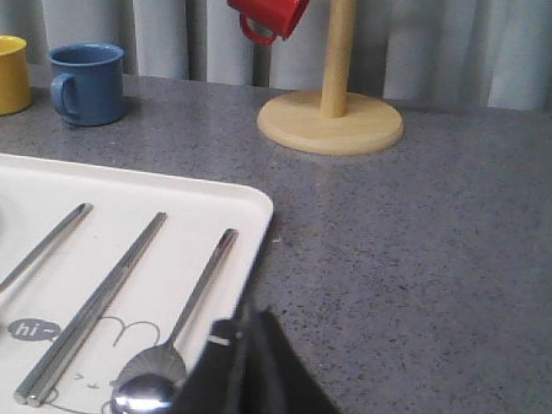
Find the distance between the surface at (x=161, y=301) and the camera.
Approx. 37.4 centimetres.
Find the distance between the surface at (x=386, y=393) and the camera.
Approx. 32.3 centimetres.
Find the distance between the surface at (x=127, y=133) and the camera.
Approx. 59.1 centimetres.
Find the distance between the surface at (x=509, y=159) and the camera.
Approx. 57.4 centimetres.
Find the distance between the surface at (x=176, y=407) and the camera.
Approx. 8.2 centimetres.
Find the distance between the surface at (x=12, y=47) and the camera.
Approx. 65.1 centimetres.
